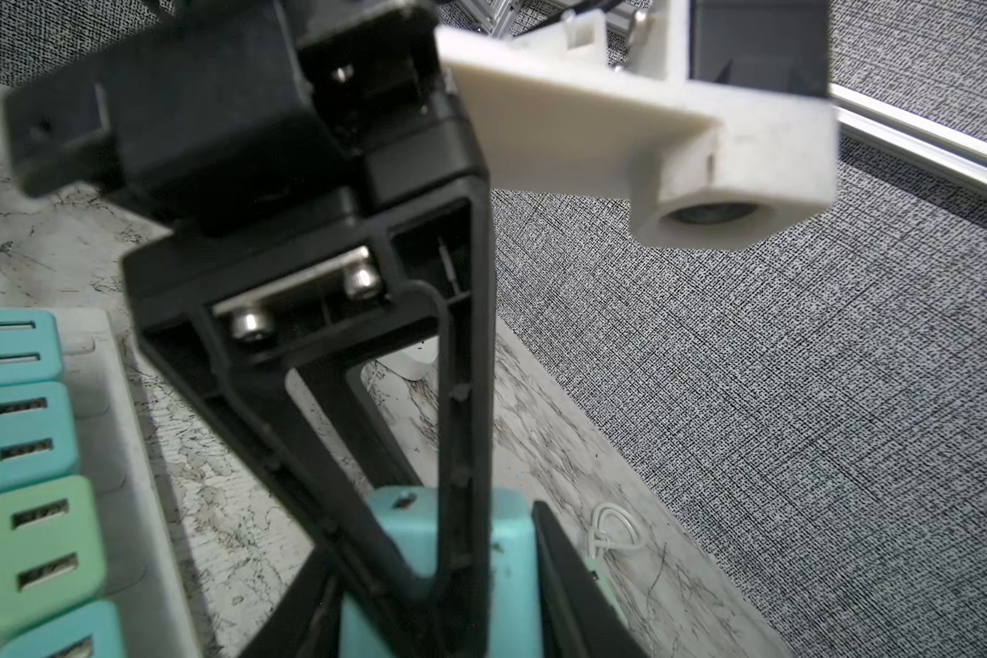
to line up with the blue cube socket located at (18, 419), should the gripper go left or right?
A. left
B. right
A
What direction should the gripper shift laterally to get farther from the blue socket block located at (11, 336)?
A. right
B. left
A
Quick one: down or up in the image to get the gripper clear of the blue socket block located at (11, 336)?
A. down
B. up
A
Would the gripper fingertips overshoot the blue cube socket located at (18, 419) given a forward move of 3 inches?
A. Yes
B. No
A
